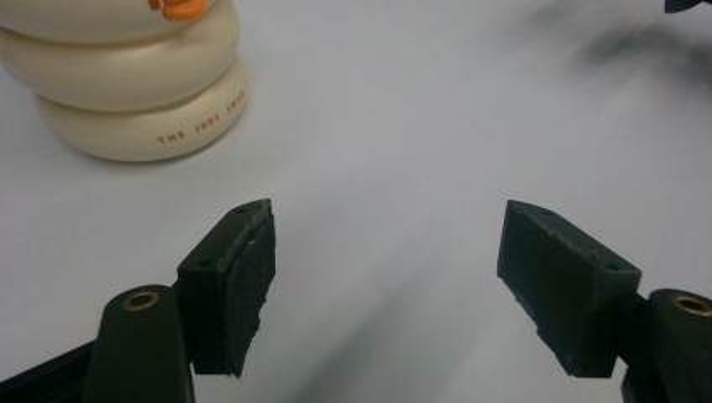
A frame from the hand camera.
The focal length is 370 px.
Prompt: Relative to the camera, is point (287, 350) nearer than point (220, 81)? True or false?
Response: True

Prompt: Tell me the distance from the viewpoint to point (593, 118). I need it in cm.
Response: Around 26.4 centimeters

Prompt: Which sits further from the lens, point (460, 173) or point (558, 108)?
Response: Point (558, 108)

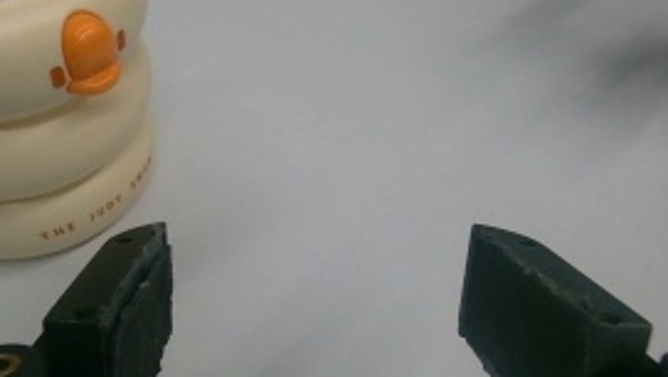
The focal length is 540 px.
Prompt: Relative to the camera, is point (422, 92) nearer than point (629, 375)? True or false?
Response: False

Prompt: Tell me the distance from the viewpoint to point (193, 195). I need it in cm.
Response: Around 22.6 centimeters

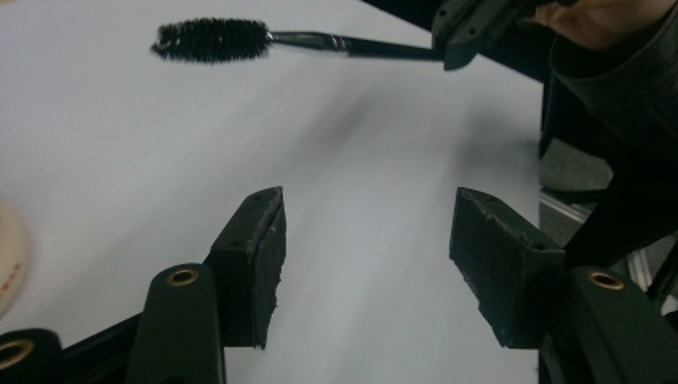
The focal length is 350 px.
Prompt: Relative to the camera, is point (63, 261) nearer than point (275, 232)? True or false?
Response: False

Prompt: Tell me the distance from the viewpoint to point (288, 127). I need it in cm.
Response: Around 30.0 centimeters

